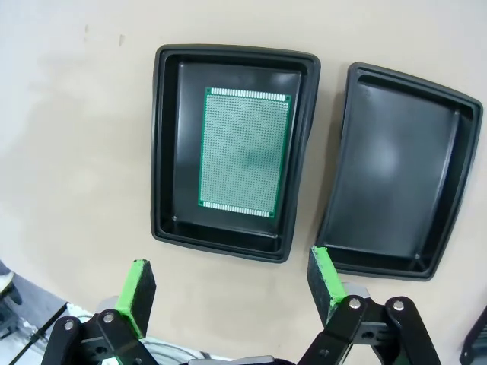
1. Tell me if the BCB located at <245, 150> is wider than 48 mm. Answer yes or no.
Yes
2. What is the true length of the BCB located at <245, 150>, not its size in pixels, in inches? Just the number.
4.7
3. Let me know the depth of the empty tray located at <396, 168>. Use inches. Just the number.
9.3
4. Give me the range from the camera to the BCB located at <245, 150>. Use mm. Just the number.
257
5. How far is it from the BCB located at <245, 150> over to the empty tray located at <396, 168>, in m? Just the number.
0.146
